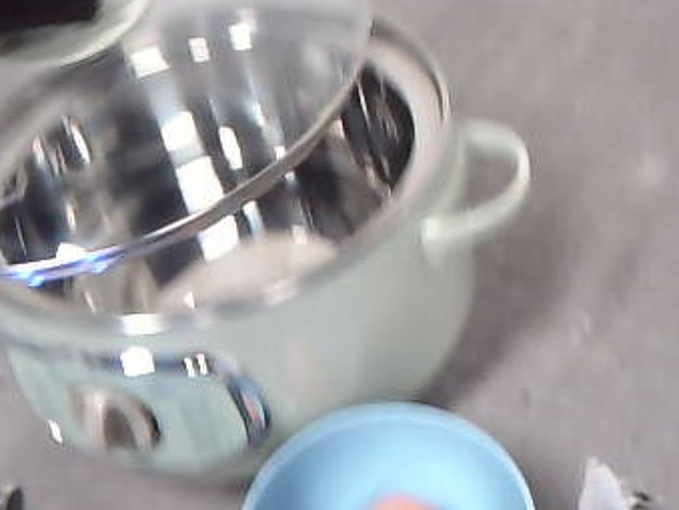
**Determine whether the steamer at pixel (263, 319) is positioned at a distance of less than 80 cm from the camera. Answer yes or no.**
Yes

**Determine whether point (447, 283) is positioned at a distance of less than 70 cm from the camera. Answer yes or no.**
Yes

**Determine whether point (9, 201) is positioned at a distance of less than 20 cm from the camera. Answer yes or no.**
No

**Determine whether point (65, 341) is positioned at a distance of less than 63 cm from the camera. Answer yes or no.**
Yes

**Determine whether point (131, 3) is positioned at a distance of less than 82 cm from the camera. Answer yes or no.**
Yes

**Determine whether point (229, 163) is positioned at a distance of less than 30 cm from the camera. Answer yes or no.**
No

